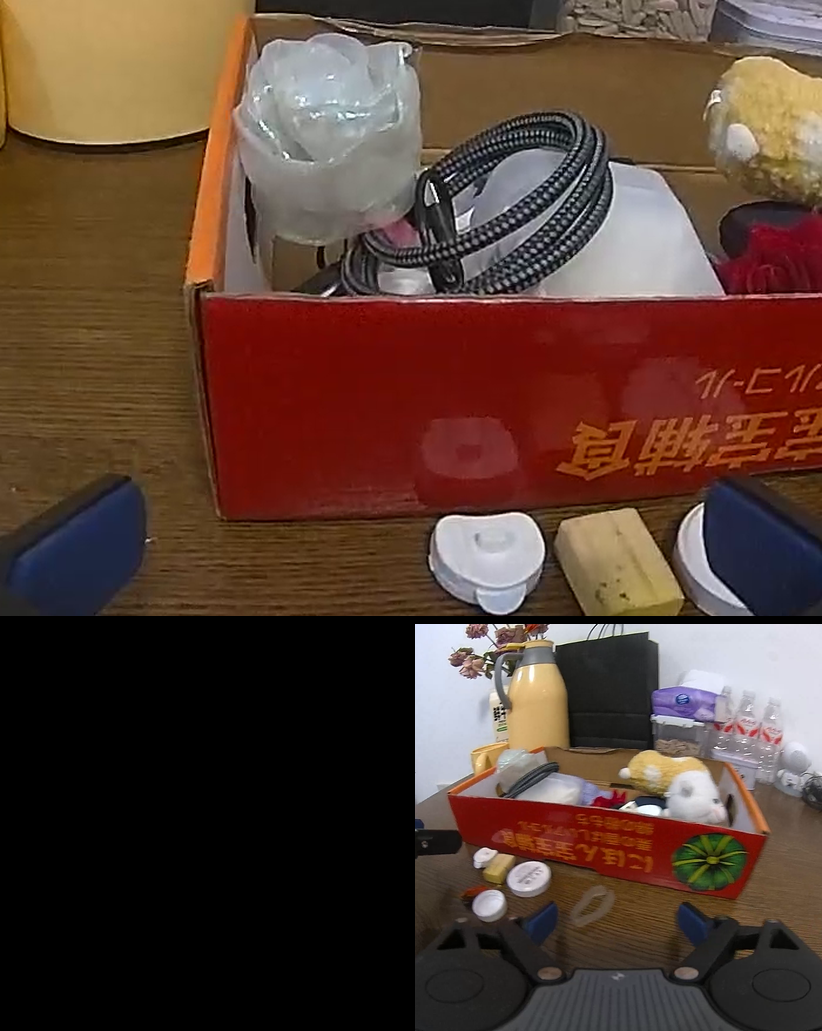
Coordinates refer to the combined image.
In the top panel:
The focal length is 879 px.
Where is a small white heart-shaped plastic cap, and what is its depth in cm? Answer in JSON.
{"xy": [482, 559], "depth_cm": 20.0}
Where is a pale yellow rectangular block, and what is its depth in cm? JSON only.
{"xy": [617, 571], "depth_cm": 19.6}
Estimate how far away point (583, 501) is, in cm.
22.6
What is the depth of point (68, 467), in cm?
22.4
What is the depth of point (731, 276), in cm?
27.6
